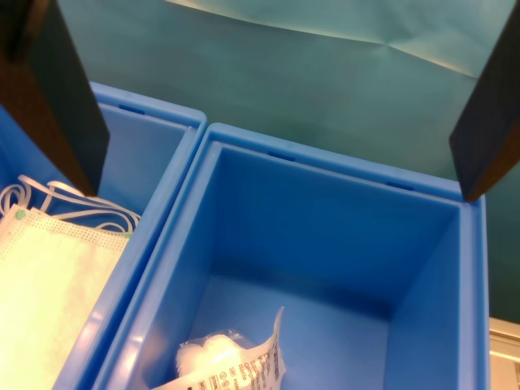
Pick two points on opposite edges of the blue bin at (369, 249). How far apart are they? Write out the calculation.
True span ≈ 16.2 cm
Edge pixels: (151, 257), (486, 257)
Span in pixels = 486 - 151 = 335 px
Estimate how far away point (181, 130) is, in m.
0.281
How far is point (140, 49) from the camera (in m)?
0.433
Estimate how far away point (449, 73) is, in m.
0.389
